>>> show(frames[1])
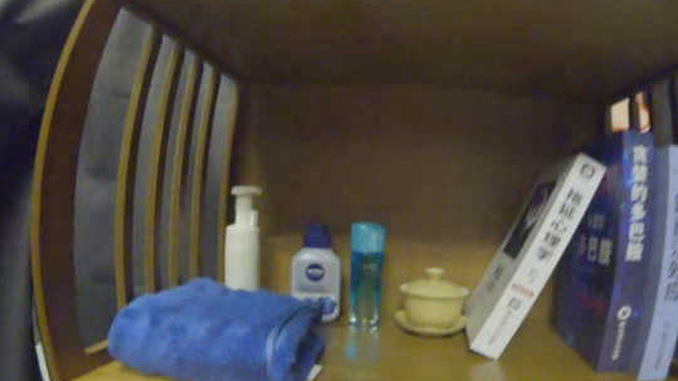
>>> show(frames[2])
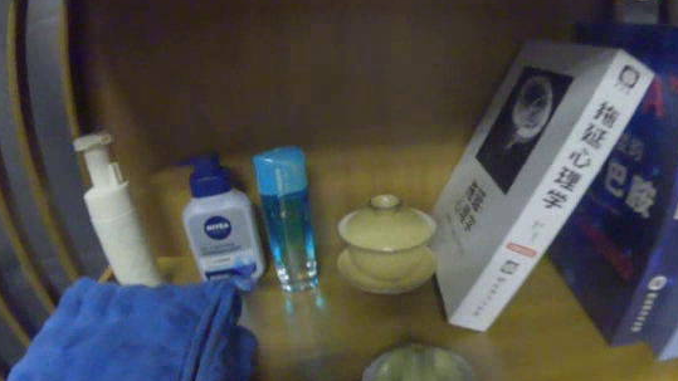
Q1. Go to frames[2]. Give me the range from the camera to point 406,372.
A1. I'd estimate 0.195 meters.

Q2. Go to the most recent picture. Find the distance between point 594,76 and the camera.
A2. It's roughly 0.213 meters from the lens.

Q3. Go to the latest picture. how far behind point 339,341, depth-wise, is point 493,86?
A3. Estimated 0.077 meters.

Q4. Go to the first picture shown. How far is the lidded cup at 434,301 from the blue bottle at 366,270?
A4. Close to 0.090 meters.

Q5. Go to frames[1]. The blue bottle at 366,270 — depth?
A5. That's 0.472 meters.

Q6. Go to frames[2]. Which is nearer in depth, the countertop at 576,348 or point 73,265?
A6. The countertop at 576,348, I think.

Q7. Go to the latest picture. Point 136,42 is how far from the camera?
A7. Around 0.343 meters.

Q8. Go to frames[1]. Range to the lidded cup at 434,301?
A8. Depth: 0.429 meters.

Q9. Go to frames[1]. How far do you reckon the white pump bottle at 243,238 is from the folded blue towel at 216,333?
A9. ~0.221 meters

